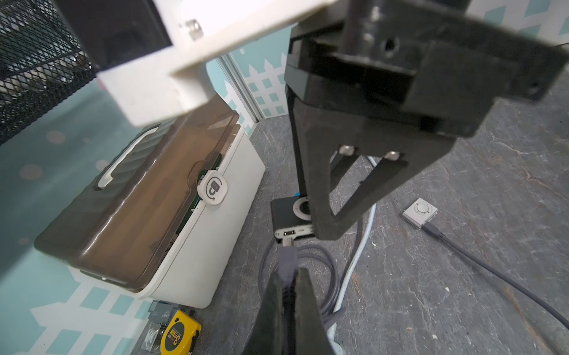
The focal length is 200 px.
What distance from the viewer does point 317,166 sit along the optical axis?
8.6 centimetres

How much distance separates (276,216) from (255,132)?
57.2 cm

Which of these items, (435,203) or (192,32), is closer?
(192,32)

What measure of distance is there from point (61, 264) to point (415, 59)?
51.4 cm

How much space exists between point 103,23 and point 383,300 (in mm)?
340

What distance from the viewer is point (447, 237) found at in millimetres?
271

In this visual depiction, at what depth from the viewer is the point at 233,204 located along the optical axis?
39.7 centimetres

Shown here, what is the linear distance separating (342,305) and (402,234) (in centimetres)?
13.3

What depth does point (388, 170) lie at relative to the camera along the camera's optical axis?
97 millimetres

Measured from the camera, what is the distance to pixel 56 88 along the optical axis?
0.689ft

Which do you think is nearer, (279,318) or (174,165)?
(279,318)

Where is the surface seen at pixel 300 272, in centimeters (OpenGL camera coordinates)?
(0.6, -4.3, -9.0)

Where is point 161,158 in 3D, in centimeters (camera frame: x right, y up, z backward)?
(-18.3, 1.9, -28.8)

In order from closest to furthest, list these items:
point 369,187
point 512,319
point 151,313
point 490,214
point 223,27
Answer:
point 223,27
point 369,187
point 512,319
point 490,214
point 151,313

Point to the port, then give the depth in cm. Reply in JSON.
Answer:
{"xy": [288, 233], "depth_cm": 11.9}

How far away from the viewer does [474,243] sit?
262mm

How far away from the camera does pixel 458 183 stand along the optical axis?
315 millimetres

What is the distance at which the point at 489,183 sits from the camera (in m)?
0.30
